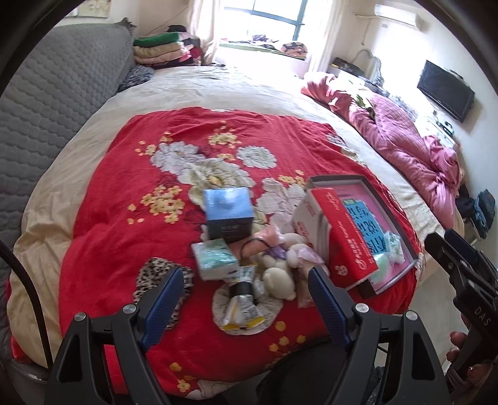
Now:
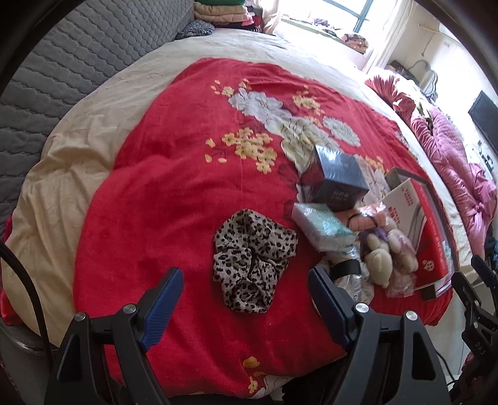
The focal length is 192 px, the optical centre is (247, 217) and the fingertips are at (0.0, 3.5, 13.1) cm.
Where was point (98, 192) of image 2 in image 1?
[65, 258]
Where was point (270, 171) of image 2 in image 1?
[177, 220]
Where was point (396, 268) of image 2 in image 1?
[303, 279]
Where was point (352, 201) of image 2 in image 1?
[248, 228]
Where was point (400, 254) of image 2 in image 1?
[298, 267]
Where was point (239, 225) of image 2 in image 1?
[151, 269]
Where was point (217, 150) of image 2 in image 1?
[137, 212]
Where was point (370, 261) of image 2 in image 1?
[264, 280]
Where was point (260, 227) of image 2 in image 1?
[162, 269]
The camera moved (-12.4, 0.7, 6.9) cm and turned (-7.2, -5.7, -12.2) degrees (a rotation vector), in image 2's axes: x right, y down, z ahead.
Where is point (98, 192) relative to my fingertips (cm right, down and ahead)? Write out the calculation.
Match in image 1: (65, 258)
Lens distortion: too large to triangulate
Depth by eye ~ 19.0 cm
Right of the camera ~ -19.1 cm
Down from the camera ~ -3.2 cm
From the fingertips = (right, down, depth) - fingertips = (-19.1, -3.2, 19.0) - (0.0, 3.5, 13.1) = (-19.1, -6.7, 5.9) cm
Between the fingers? no
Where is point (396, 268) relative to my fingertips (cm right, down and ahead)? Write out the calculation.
Match in image 1: (303, 279)
Lens distortion: too large to triangulate
Depth by eye ~ 20.9 cm
Right of the camera ~ 21.9 cm
Down from the camera ~ 7.4 cm
From the fingertips = (right, down, depth) - fingertips = (21.9, 7.4, 20.9) - (0.0, 3.5, 13.1) = (21.9, 3.9, 7.8) cm
Between the fingers? no
